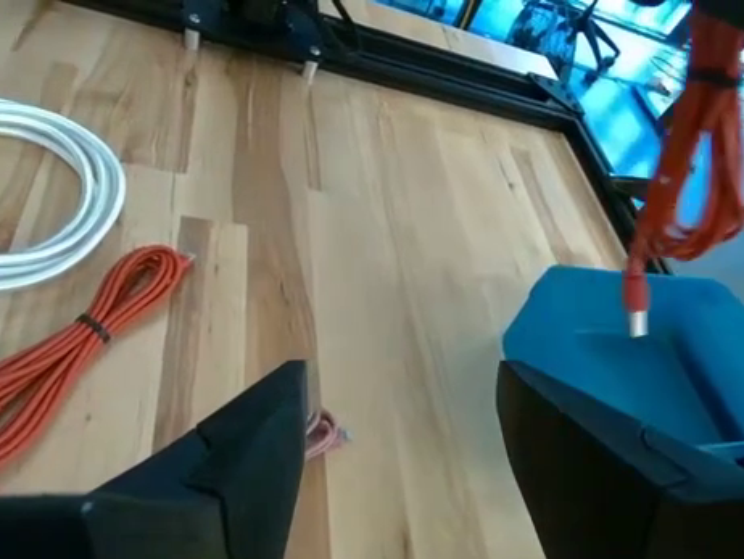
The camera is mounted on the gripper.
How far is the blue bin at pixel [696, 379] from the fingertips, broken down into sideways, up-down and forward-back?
right 10.1 in; down 6.1 in; forward 10.5 in
